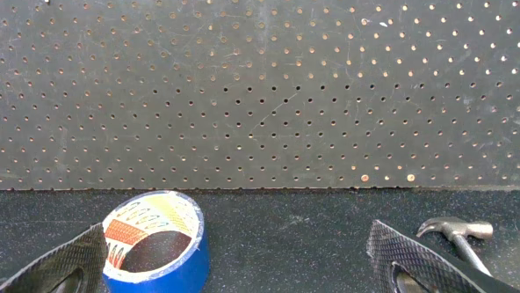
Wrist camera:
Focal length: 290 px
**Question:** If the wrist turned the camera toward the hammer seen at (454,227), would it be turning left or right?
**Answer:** right

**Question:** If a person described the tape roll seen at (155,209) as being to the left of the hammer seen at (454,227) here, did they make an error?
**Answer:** no

